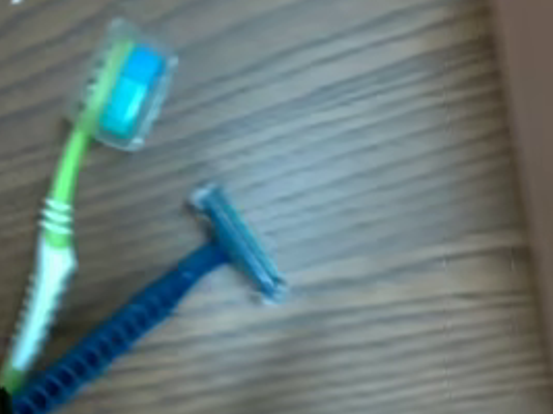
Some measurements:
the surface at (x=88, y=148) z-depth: 8.8 inches
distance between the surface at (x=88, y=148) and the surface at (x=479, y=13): 5.9 inches
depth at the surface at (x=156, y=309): 8.4 inches
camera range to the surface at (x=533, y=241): 9.5 inches
